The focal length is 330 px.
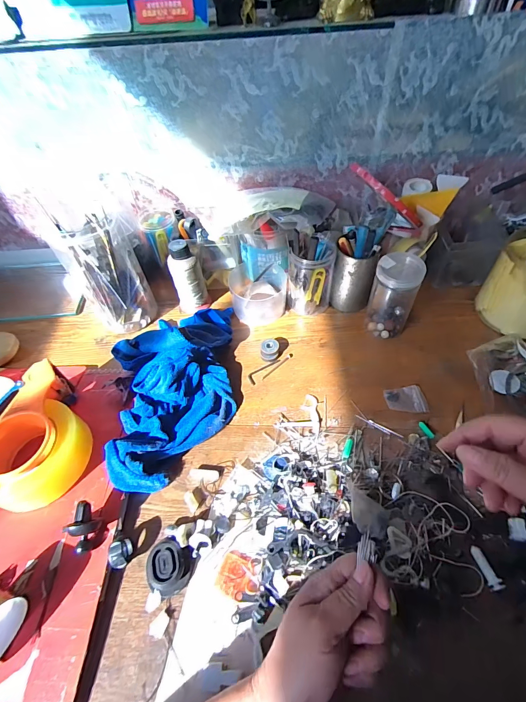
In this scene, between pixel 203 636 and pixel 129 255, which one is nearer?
pixel 203 636

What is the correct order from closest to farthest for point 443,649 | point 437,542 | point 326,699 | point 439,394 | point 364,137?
point 326,699 → point 443,649 → point 437,542 → point 439,394 → point 364,137

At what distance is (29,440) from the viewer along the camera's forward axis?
43.3cm

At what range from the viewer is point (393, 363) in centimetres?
49.9

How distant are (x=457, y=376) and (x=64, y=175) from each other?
70.3cm

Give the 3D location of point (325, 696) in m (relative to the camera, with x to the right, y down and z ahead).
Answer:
(0.040, 0.222, 0.212)

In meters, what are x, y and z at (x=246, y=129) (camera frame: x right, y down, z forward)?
(-0.025, -0.342, 0.510)

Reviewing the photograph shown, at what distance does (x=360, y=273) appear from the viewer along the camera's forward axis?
1.662 ft

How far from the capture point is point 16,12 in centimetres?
46.1

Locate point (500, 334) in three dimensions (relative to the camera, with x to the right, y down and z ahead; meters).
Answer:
(0.378, -0.026, 0.518)

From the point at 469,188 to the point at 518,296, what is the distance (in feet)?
0.787

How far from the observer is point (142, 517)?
389 mm

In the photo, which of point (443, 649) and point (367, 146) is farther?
point (367, 146)

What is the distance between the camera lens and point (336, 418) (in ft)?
1.480

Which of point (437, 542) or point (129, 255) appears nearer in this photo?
point (437, 542)

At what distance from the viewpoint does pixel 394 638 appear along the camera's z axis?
299 mm

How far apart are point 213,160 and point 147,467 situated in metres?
0.477

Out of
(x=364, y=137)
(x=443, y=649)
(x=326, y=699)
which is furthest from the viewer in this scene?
(x=364, y=137)

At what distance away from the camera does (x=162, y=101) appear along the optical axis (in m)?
0.483

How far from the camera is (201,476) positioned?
0.408 metres

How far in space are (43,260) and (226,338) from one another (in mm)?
503

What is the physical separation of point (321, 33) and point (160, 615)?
70.6 cm

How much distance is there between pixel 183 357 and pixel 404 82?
19.83 inches
